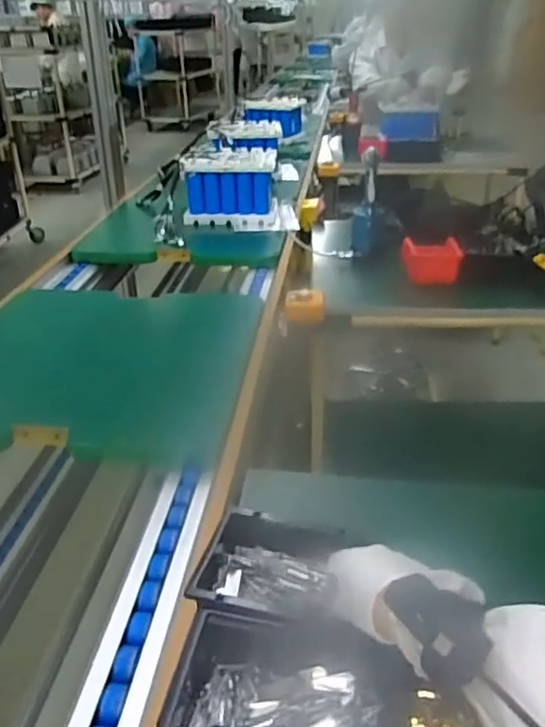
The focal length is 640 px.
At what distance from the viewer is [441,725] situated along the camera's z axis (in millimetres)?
511

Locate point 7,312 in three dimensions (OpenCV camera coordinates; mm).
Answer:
(-487, -93, 1169)

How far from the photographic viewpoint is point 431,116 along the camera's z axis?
101.06 inches

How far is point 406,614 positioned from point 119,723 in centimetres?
27.5

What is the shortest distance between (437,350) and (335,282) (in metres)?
1.330

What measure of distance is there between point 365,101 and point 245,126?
3.261 ft

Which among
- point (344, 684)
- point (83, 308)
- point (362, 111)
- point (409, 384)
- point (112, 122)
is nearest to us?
point (344, 684)

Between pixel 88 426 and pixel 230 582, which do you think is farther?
pixel 88 426

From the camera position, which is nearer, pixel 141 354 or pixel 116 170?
pixel 141 354

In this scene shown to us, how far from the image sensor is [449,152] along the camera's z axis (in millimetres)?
2553

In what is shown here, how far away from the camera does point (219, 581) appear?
630 millimetres

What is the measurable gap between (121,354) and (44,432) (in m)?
0.497

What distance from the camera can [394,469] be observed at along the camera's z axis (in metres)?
1.790

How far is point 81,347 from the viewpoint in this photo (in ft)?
4.227

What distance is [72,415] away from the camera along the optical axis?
1.292 meters

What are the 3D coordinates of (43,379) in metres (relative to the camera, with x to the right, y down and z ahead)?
(-0.440, 0.030, 1.228)

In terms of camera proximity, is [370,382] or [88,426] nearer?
[88,426]

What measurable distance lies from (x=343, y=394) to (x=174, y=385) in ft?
3.643

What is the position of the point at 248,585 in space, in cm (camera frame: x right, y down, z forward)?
(-2.4, 21.7, 63.2)

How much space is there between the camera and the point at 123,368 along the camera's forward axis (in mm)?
1355

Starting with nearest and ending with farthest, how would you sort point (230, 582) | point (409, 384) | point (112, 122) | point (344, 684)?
point (344, 684) → point (230, 582) → point (112, 122) → point (409, 384)

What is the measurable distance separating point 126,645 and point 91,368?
786 millimetres

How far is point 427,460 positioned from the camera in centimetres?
177.2
